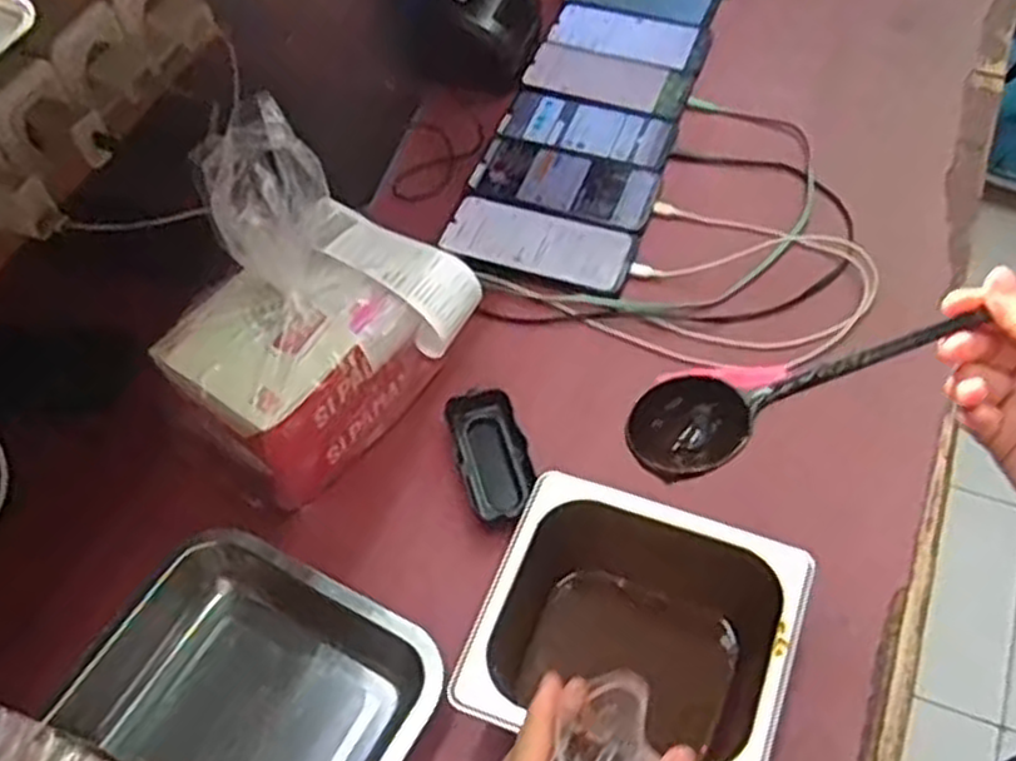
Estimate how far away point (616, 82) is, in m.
0.894
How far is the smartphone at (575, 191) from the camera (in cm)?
82.0
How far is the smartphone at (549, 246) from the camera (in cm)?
78.1
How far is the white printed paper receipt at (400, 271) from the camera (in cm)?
62.3
